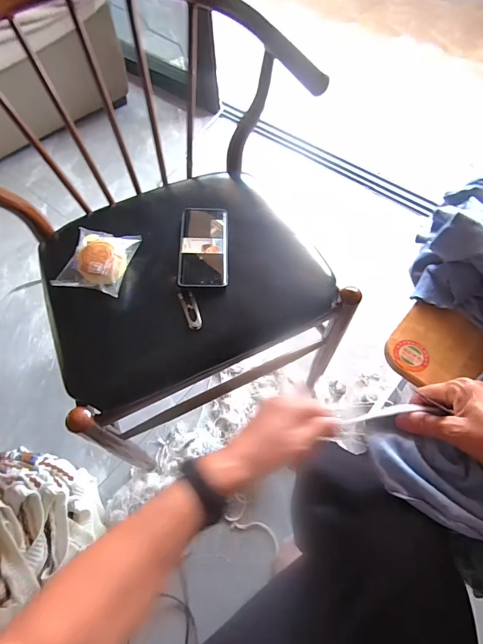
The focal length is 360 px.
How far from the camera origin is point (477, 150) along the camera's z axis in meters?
1.324

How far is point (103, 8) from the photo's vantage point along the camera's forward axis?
44.27 inches

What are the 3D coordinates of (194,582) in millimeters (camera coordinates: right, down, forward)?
(-93, 510, 716)

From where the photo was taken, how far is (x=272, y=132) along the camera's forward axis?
1147 millimetres

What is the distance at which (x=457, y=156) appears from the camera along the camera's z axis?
4.475ft

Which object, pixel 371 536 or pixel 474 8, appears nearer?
pixel 371 536

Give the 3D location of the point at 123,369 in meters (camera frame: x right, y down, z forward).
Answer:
(-0.177, 0.072, 0.546)

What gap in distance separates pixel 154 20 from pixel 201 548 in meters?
1.947

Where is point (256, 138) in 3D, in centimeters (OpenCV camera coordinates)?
(4.6, -56.2, 112.2)

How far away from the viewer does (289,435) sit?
13.87 inches

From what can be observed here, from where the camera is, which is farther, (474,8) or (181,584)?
(474,8)

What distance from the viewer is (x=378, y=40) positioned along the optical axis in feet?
5.548

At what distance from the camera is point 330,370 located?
961mm

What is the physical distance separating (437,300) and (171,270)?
381 millimetres

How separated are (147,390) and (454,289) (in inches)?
16.97

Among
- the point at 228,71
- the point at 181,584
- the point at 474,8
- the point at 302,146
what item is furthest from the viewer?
the point at 474,8

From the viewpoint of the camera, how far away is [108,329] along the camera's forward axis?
0.565m

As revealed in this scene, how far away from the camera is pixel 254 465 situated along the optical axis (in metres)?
0.335

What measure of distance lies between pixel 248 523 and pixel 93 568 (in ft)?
1.874

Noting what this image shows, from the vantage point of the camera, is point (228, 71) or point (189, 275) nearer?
point (189, 275)

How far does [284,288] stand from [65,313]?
34.2cm

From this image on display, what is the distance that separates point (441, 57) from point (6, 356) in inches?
77.23

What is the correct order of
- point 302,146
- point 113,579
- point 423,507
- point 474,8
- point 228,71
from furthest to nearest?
1. point 474,8
2. point 228,71
3. point 302,146
4. point 423,507
5. point 113,579
